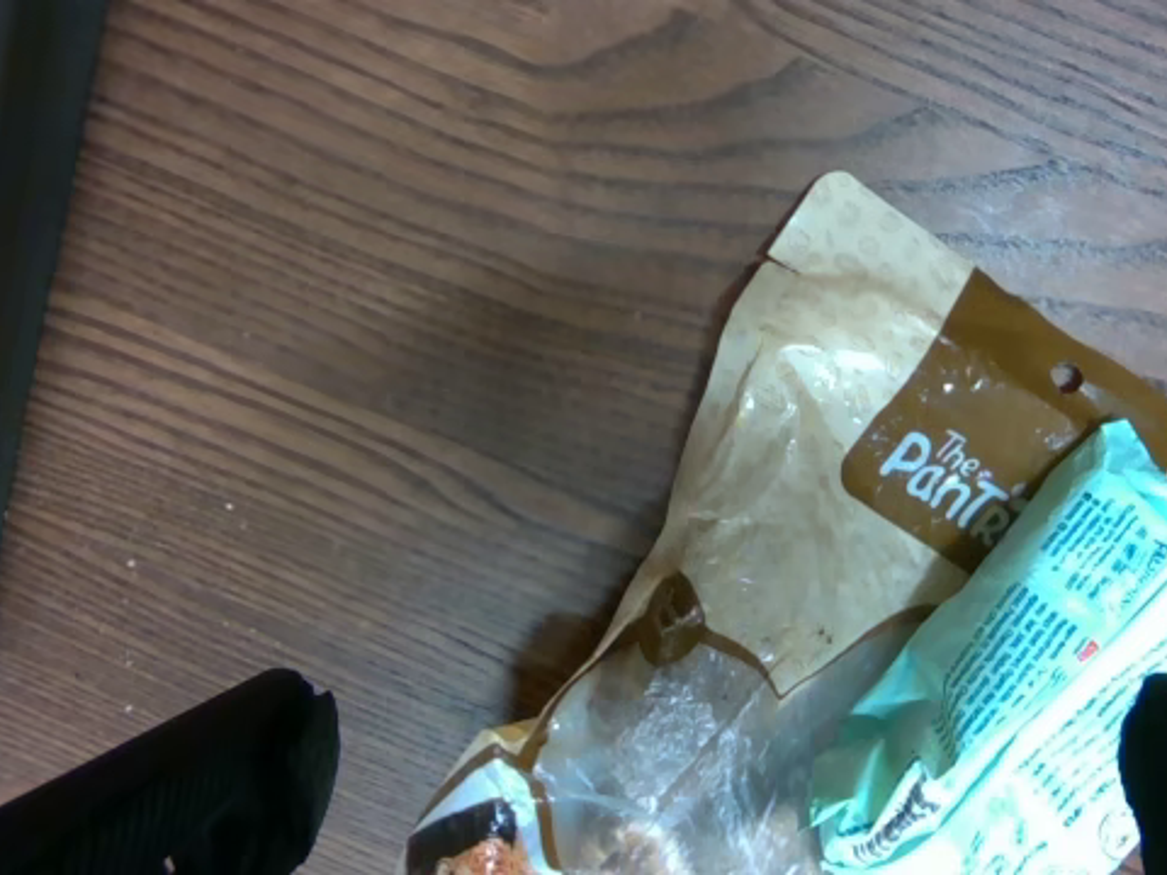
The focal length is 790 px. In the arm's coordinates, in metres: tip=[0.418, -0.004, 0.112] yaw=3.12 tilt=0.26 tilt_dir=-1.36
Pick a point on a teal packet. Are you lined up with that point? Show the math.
Teal packet: at (966, 776)
Going straight down, the gripper lands at: (719, 506)
Offset right in the image ≈ 0.055 m
Offset up in the image ≈ -0.054 m
Image right, in the arm's axes = (cos(yaw), sin(yaw)) = (cos(3.12), sin(3.12)) = (-1.000, 0.022)
Image up, in the arm's axes = (-sin(yaw), cos(yaw)) = (-0.022, -1.000)
Move = offset right * image right + offset up * image up = 0.055 * (-1.000, 0.022) + (-0.054) * (-0.022, -1.000) = (-0.054, 0.055) m
New position = tip + move = (0.418, -0.004) + (-0.054, 0.055) = (0.364, 0.051) m
Distance to move = sqrt((-0.054)^2 + 0.055^2) = 0.077 m
Lined up (within 0.02 m)? 0.077 >= 0.02, so no
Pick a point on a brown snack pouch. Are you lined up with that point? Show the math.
Brown snack pouch: at (905, 397)
Going straight down, the gripper lands at: (719, 506)
Offset right in the image ≈ 0.042 m
Offset up in the image ≈ 0.025 m
Image right, in the arm's axes = (cos(yaw), sin(yaw)) = (cos(3.12), sin(3.12)) = (-1.000, 0.022)
Image up, in the arm's axes = (-sin(yaw), cos(yaw)) = (-0.022, -1.000)
Move = offset right * image right + offset up * image up = 0.042 * (-1.000, 0.022) + 0.025 * (-0.022, -1.000) = (-0.043, -0.024) m
New position = tip + move = (0.418, -0.004) + (-0.043, -0.024) = (0.375, -0.028) m
Distance to move = sqrt((-0.043)^2 + (-0.024)^2) = 0.049 m
Lined up (within 0.02 m)? 0.049 >= 0.02, so no
